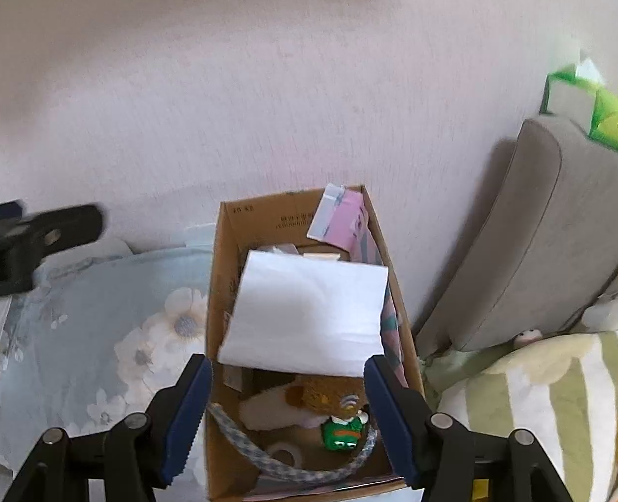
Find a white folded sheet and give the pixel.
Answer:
(311, 317)

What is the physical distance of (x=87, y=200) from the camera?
37.8 cm

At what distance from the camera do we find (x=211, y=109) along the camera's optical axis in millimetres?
311

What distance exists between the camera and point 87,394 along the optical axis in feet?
0.997

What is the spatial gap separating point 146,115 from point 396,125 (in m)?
0.304

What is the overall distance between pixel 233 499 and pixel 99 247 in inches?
19.00

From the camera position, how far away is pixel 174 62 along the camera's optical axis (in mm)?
259

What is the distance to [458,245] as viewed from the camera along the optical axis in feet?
1.689

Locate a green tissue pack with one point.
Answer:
[601, 110]

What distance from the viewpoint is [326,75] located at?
29.3 cm

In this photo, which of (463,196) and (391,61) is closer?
(391,61)

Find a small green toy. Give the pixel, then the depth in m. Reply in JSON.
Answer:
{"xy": [342, 435], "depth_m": 0.239}

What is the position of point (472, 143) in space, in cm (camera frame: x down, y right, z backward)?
(-15.4, 22.7, -35.6)

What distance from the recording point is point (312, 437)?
0.897 feet

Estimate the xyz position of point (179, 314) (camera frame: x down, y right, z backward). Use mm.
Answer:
(86, -181, -387)

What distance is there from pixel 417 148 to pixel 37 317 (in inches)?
27.57

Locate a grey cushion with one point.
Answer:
[556, 243]

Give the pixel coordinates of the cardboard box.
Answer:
[236, 292]

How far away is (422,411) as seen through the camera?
0.080 metres

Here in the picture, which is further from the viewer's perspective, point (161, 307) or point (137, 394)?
point (161, 307)

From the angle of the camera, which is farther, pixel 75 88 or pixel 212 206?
pixel 212 206

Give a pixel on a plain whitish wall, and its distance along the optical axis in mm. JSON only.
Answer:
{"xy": [236, 70], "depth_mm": 279}

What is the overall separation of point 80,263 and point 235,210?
35.9 cm
